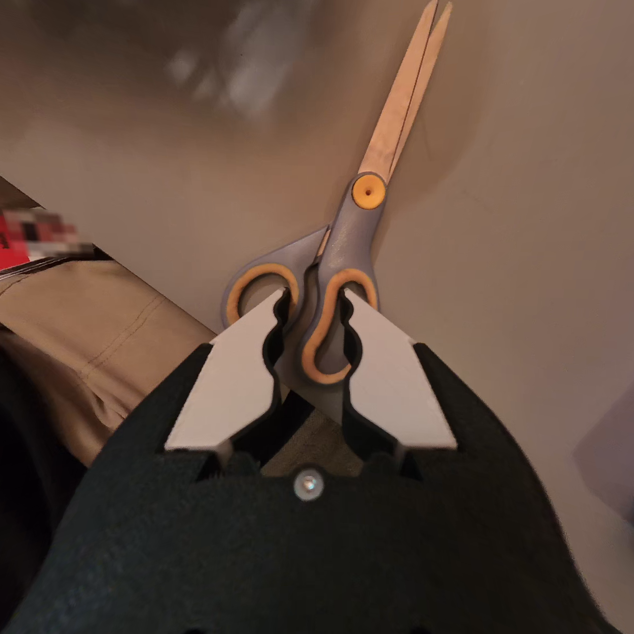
- Please report how much more distance separates the camera from pixel (x=107, y=282) than from pixel (x=534, y=157). Use cm. Digits only.
= 7.2
- What's the distance from my viewpoint to the pale table seen at (x=514, y=240) (cm)? Digits only.
= 16.1
- From where this photo was taken, how far away is pixel (x=96, y=349) (cm)? Digits only.
= 21.9
- Which lies at a shorter distance from the camera: pixel (x=467, y=114) or pixel (x=128, y=447)?
= pixel (x=128, y=447)
- Depth reading at pixel (x=362, y=95) (cm)? Digits only.
= 14.5
